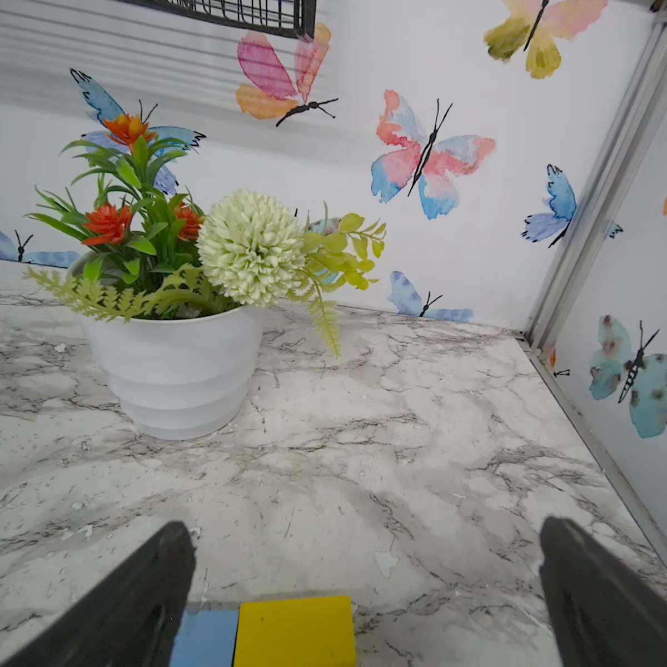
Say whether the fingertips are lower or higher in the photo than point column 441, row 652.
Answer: higher
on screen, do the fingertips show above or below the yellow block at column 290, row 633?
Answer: above
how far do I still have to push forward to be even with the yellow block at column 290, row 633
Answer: roughly 4.4 cm
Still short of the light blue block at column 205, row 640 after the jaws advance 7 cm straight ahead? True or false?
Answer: false
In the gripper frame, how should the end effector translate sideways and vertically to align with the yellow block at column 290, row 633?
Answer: 3.6 cm to the left, 12.8 cm down
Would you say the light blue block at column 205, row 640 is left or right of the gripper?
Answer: left
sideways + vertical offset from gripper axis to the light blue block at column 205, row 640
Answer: 7.7 cm to the left, 12.2 cm down
